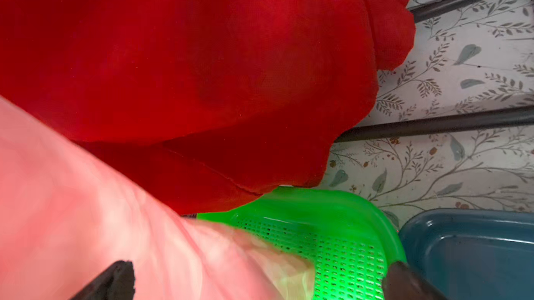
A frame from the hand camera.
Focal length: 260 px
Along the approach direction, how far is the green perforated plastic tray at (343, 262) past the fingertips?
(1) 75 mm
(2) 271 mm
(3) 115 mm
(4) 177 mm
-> (4) 177 mm
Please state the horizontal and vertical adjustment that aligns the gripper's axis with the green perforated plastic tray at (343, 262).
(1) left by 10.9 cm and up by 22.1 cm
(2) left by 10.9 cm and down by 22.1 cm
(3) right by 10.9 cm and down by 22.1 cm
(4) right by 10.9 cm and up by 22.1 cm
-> (3) right by 10.9 cm and down by 22.1 cm
